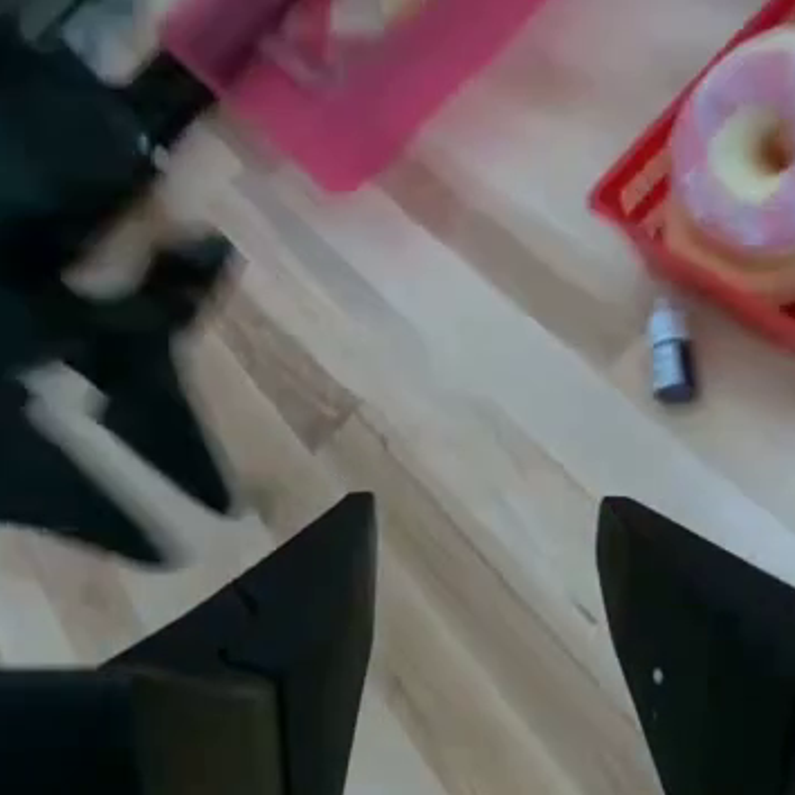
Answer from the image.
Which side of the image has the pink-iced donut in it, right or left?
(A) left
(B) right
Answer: (B)
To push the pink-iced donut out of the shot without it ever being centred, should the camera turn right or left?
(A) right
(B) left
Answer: (B)
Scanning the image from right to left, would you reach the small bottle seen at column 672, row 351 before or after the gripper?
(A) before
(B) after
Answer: (A)
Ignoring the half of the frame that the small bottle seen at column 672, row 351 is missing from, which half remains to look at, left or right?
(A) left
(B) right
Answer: (B)
